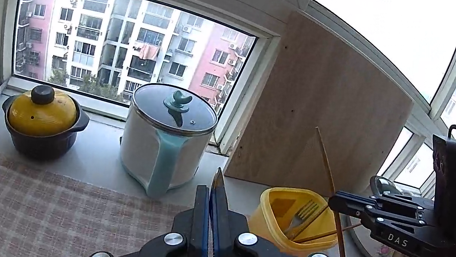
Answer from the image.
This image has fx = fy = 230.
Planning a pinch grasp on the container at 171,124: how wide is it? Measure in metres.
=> About 0.153 m.
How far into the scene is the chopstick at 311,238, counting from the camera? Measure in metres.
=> About 0.327 m.
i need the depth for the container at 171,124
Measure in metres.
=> About 0.374 m.
